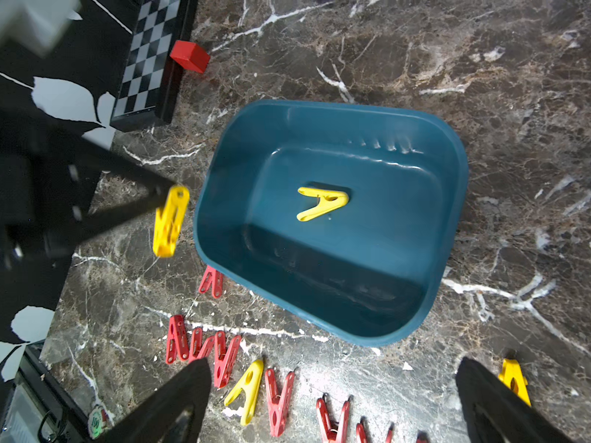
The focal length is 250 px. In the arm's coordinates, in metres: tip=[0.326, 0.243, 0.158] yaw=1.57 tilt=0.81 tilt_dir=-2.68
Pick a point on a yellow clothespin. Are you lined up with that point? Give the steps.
Yellow clothespin: at (250, 380)
Where the gripper would land, going straight down: (382, 338)
Gap right in the image ≈ -0.161 m
Gap up in the image ≈ -0.059 m
Image right, in the arm's axes = (cos(yaw), sin(yaw)) = (cos(1.57), sin(1.57)) = (0.001, 1.000)
Image up, in the arm's axes = (-sin(yaw), cos(yaw)) = (-1.000, 0.001)
Move = gap right * image right + gap up * image up = -0.161 * (0.001, 1.000) + (-0.059) * (-1.000, 0.001) = (0.059, -0.161) m
New position = tip + move = (0.326, 0.243) + (0.059, -0.161) = (0.385, 0.082) m
Length of the move = sqrt(0.059^2 + (-0.161)^2) = 0.171 m
Lined up (within 0.02 m)? 0.171 >= 0.02, so no
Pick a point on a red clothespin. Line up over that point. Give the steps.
Red clothespin: at (277, 407)
Where the gripper would land, going straight down: (382, 338)
Gap right in the image ≈ -0.122 m
Gap up in the image ≈ -0.075 m
Image right, in the arm's axes = (cos(yaw), sin(yaw)) = (cos(1.57), sin(1.57)) = (0.001, 1.000)
Image up, in the arm's axes = (-sin(yaw), cos(yaw)) = (-1.000, 0.001)
Move = gap right * image right + gap up * image up = -0.122 * (0.001, 1.000) + (-0.075) * (-1.000, 0.001) = (0.075, -0.122) m
New position = tip + move = (0.326, 0.243) + (0.075, -0.122) = (0.401, 0.121) m
Length of the move = sqrt(0.075^2 + (-0.122)^2) = 0.143 m
Lined up to begin with (within 0.02 m)? 0.143 >= 0.02, so no
